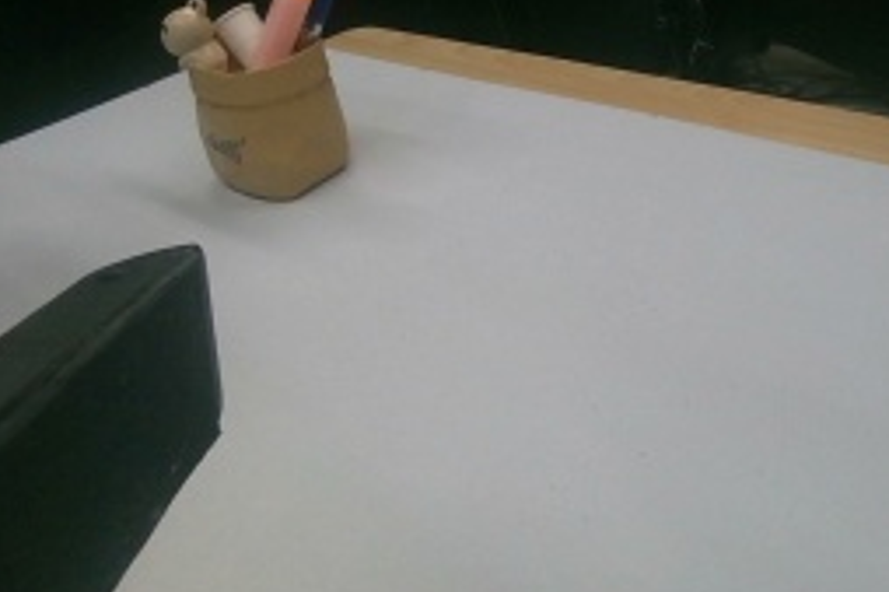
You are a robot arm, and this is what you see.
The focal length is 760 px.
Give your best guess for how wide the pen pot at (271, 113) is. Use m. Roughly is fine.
About 0.08 meters, judging by the image.

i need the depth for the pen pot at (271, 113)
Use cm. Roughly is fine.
I'd estimate 40 centimeters.

